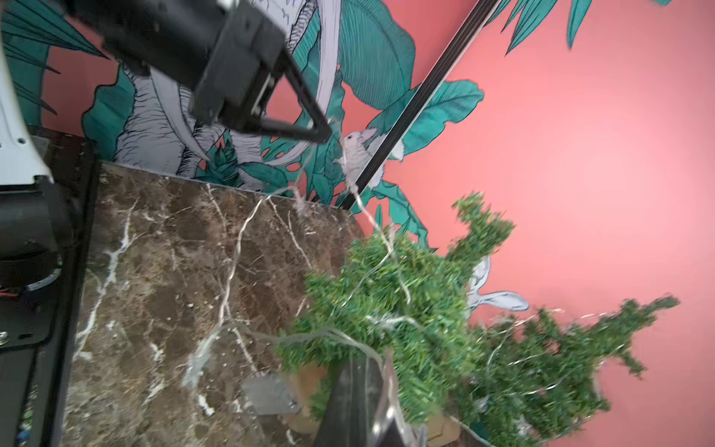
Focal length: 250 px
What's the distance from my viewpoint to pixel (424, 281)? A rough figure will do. Approximately 25 cm
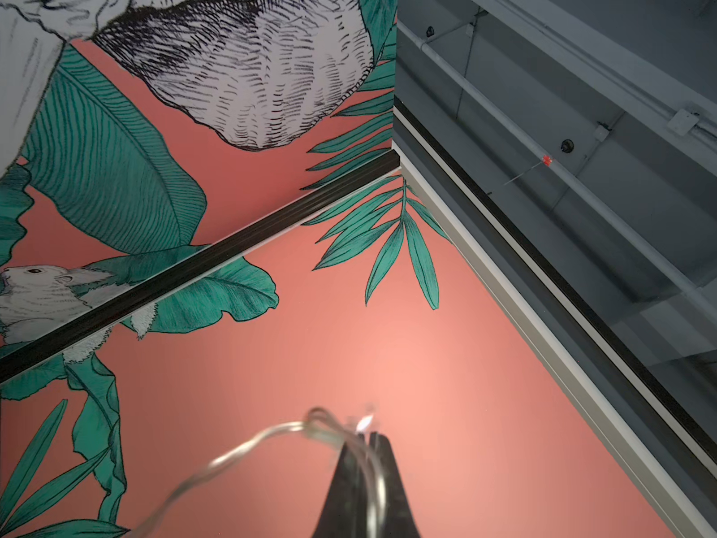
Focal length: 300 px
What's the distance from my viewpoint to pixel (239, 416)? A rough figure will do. Approximately 55 cm
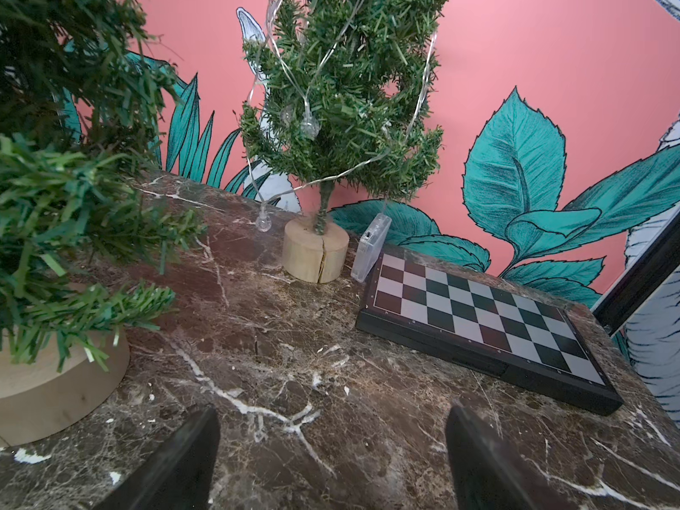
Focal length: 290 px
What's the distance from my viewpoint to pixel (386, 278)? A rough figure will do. Approximately 39 cm
